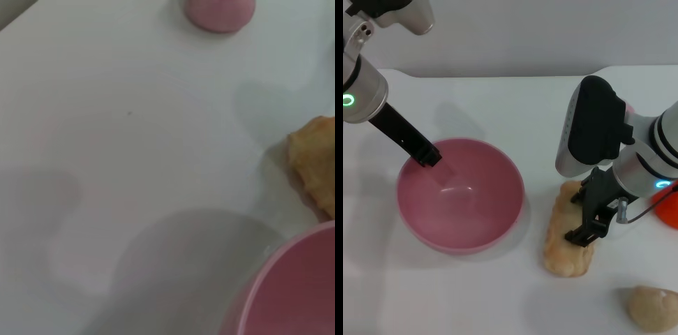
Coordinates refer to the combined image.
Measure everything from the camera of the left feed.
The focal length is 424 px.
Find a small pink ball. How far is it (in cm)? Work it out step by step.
Position in the image: (218, 15)
Endpoints: (186, 16), (252, 16)
Apparent span = 252 - 186 = 66 px
Physical span: about 5.6 cm
Distance = focal length * physical span / apparent span = 424 * 5.6 / 66 = 36.0 cm
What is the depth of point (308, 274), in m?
0.25
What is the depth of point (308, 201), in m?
0.33
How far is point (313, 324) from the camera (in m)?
0.27
